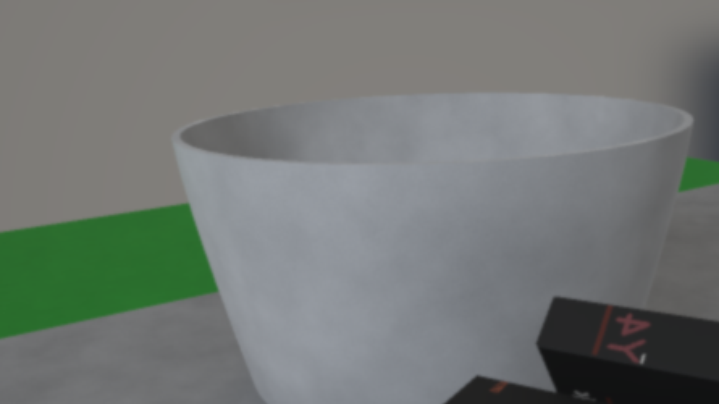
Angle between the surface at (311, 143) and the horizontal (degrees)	79 deg
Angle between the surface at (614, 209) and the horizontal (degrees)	80 deg
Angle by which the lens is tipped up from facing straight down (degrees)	77 deg
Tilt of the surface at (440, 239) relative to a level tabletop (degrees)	79 deg
